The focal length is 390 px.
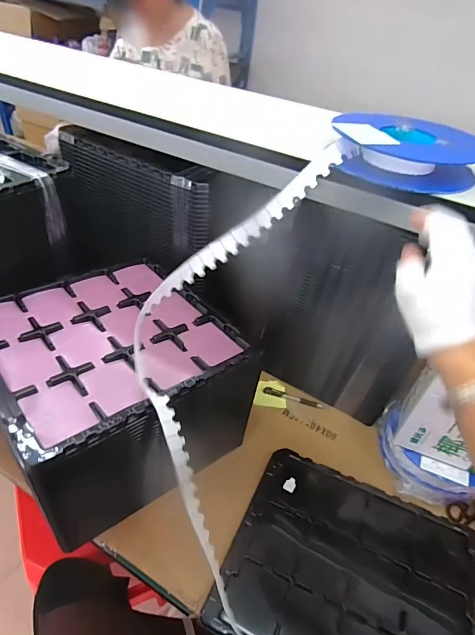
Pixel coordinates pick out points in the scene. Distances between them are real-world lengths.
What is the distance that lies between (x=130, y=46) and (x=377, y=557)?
66.17 inches

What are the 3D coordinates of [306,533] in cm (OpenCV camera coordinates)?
(11.6, 36.2, 60.6)

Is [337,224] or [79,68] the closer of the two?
[337,224]

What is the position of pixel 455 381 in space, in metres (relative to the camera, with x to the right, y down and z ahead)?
(0.207, 0.065, 0.382)

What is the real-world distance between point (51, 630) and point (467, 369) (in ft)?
2.22

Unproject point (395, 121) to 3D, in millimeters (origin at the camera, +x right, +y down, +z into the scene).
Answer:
(227, -276, 649)

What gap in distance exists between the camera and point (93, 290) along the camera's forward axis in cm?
68.1

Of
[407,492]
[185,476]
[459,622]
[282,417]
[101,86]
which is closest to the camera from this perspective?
[185,476]

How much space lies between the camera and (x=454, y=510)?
0.69 m

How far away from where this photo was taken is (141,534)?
571mm

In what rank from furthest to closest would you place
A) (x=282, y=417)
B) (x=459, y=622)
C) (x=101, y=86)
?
1. (x=101, y=86)
2. (x=282, y=417)
3. (x=459, y=622)

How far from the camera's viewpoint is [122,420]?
0.47m

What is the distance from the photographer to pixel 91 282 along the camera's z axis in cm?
69.9

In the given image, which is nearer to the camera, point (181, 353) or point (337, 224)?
point (181, 353)

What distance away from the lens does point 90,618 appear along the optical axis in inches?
20.82

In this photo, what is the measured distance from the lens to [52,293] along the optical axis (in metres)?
0.66

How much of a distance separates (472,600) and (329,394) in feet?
1.44

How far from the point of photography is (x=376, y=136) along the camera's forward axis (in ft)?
1.91

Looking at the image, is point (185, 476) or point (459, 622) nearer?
point (185, 476)

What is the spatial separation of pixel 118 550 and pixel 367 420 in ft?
1.88

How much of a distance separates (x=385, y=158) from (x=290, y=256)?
225 mm

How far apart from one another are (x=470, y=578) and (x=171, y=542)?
498 mm

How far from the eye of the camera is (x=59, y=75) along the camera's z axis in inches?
43.78
